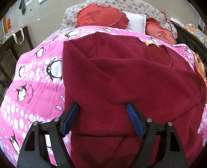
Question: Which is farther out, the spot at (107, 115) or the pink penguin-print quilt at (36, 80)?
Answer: The pink penguin-print quilt at (36, 80).

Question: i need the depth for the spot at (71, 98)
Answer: Estimated at 11.5 centimetres.

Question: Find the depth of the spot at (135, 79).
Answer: Close to 12.2 centimetres.

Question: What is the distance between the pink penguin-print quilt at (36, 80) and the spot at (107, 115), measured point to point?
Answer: Roughly 17.7 centimetres.

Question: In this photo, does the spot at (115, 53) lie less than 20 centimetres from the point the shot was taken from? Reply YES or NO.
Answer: YES.

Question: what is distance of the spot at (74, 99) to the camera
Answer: That's 11.3 centimetres.

